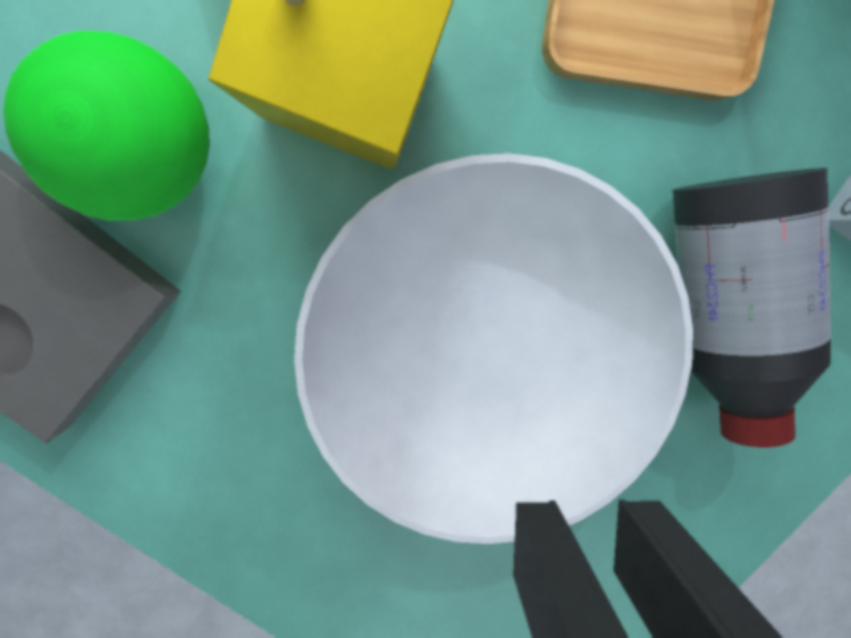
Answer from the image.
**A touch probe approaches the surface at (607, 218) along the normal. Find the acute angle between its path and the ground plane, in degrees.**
30

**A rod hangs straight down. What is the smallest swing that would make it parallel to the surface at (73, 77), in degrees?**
67

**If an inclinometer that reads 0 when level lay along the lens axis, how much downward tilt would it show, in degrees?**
78

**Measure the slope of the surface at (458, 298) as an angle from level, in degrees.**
0

